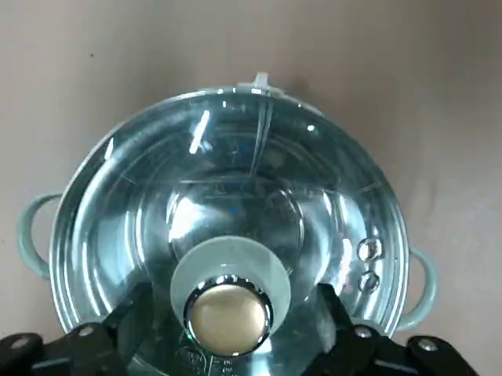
The width of the knob is 0.057m.
The estimated depth of the knob from the camera is 0.132m.
